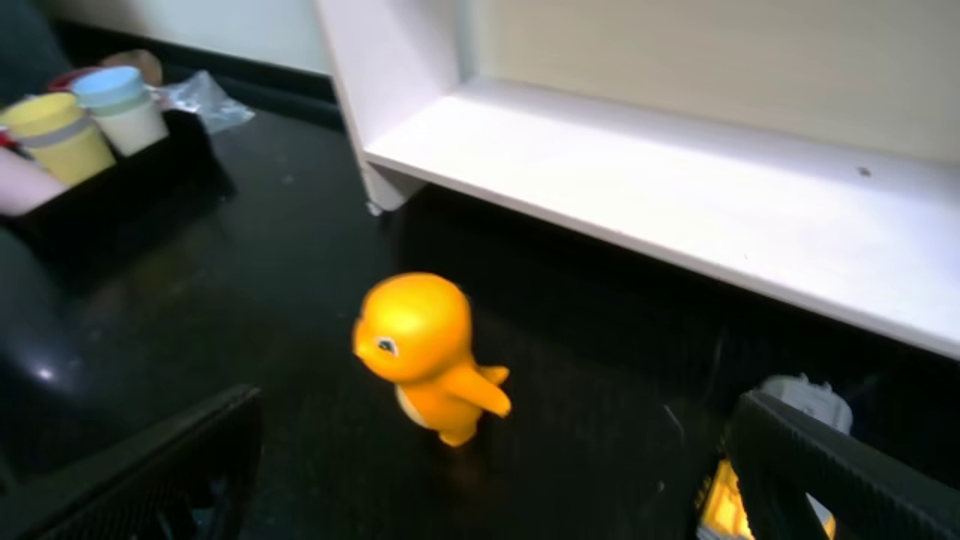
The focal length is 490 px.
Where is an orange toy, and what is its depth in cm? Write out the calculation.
Position in the image: (411, 330)
Opposite edges: (396, 387), (470, 326)
Size in pixels = sqrt((470 - 396)^2 + (387 - 326)^2) = 96 px
True size ≈ 5.7 cm
Distance = focal length * true size / size in pixels = 490 * 5.7 / 96 = 29.1 cm
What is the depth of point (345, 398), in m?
0.390
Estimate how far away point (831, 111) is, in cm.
39.8
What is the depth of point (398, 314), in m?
0.269
